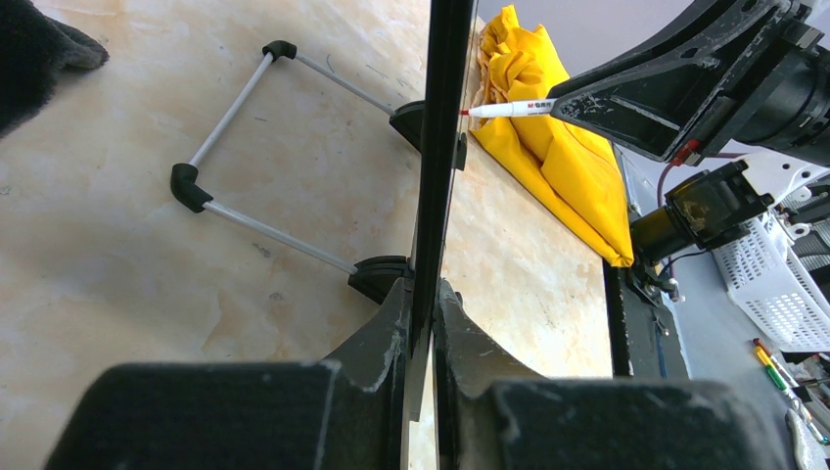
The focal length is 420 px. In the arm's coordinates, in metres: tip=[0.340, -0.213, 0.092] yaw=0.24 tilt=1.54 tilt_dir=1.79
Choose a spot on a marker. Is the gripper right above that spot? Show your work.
Marker: pixel (537, 107)
Spot straight below the gripper: (320, 364)
Offset right in the picture ≈ 0.082 m
Offset up in the picture ≈ 0.159 m
Picture right, in the arm's axes = (cos(yaw), sin(yaw)) = (cos(0.24), sin(0.24)) = (0.971, 0.238)
Picture up, in the arm's axes = (-sin(yaw), cos(yaw)) = (-0.238, 0.971)
Move = offset right × picture right + offset up × picture up = 0.082 × (0.971, 0.238) + 0.159 × (-0.238, 0.971) = (0.042, 0.174) m
Goal = tip + move = (0.340, -0.213) + (0.042, 0.174) = (0.382, -0.039) m
Distance to move = √(0.042² + 0.174²) = 0.179 m
Lined up (within 0.02 m)? 0.179 ≥ 0.02, so no
